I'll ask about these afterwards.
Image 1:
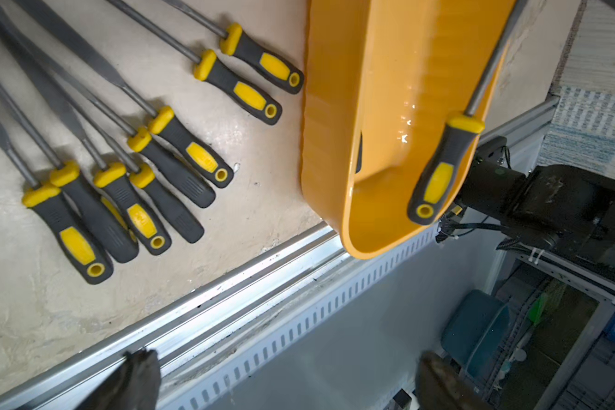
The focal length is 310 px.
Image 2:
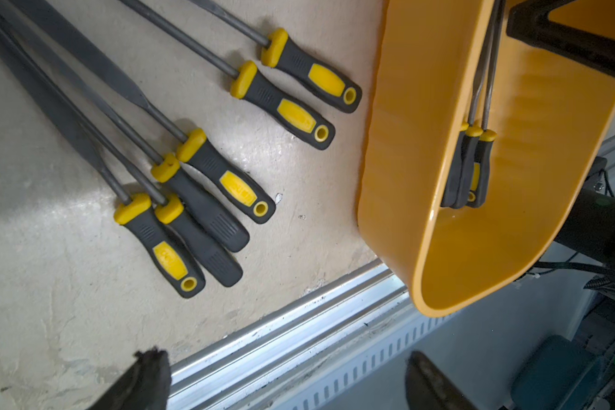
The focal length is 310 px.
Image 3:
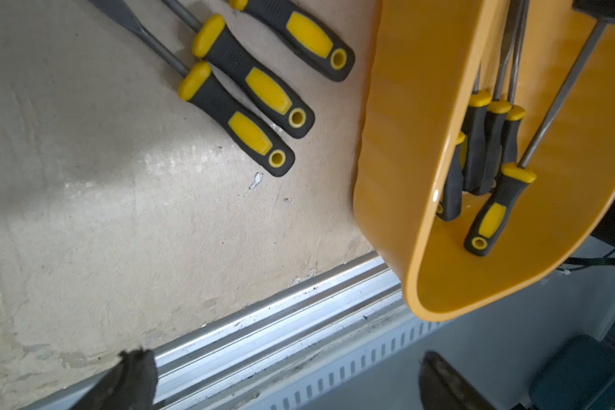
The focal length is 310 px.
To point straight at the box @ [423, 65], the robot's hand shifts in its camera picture up.
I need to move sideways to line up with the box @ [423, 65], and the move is 2in to the right.
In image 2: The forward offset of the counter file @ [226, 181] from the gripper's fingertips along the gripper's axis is 3in.
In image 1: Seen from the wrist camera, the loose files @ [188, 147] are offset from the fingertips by 2in to the left.
